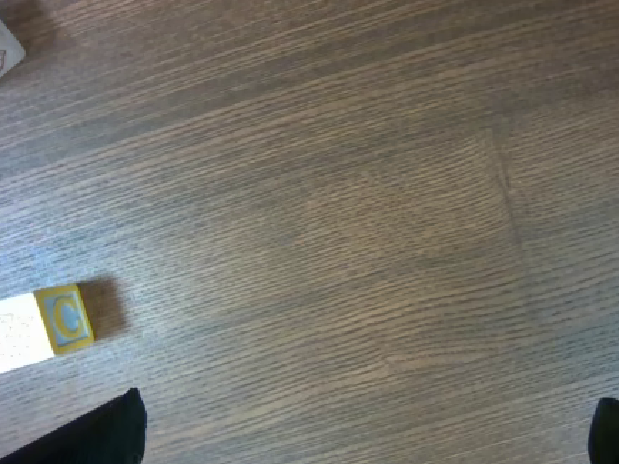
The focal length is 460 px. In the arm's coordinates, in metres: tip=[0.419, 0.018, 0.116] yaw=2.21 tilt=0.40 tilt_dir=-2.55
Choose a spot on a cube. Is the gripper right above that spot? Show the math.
Cube: at (32, 327)
Going straight down, the gripper lands at: (363, 315)
Offset right in the picture ≈ -0.141 m
Offset up in the picture ≈ -0.002 m
Picture right, in the arm's axes = (cos(yaw), sin(yaw)) = (cos(2.21), sin(2.21)) = (-0.597, 0.803)
Picture up, in the arm's axes = (-sin(yaw), cos(yaw)) = (-0.803, -0.597)
Move = offset right × picture right + offset up × picture up = -0.141 × (-0.597, 0.803) + (-0.002) × (-0.803, -0.597) = (0.086, -0.112) m
New position = tip + move = (0.419, 0.018) + (0.086, -0.112) = (0.505, -0.094) m
Length of the move = √(0.086² + (-0.112)²) = 0.141 m
Lined up (within 0.02 m)? 0.141 ≥ 0.02, so no
